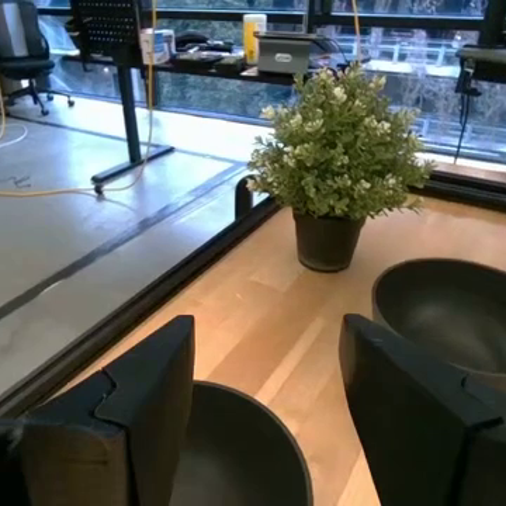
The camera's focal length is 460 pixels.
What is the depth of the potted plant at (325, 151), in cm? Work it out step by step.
Physical size ~ 15.0 cm
Endpoints: (285, 107), (383, 214)
Size in pixels = sqrt((383 - 285)**2 + (214 - 107)**2) = 145 px
Depth = focal length * physical size / size in pixels = 460 * 15.0 / 145 = 47.6 cm
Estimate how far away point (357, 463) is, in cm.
34.3
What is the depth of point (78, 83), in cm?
429.3
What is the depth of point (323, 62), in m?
1.941
